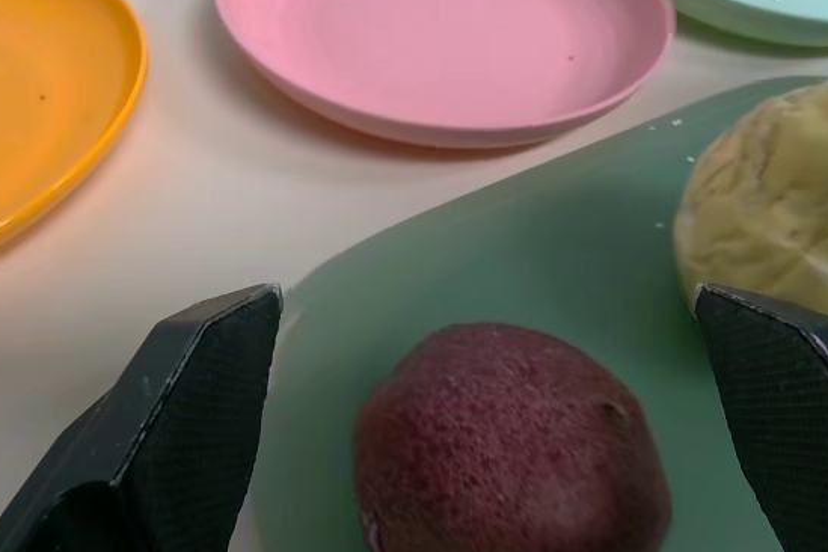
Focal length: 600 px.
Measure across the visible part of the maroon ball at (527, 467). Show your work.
Actual size ≈ 5.6 cm
Edges: (353, 467), (661, 467)
Apparent size = 661 − 353 = 308 px
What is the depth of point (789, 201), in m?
0.132
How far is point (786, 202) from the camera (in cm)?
13.3
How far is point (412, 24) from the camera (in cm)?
27.6
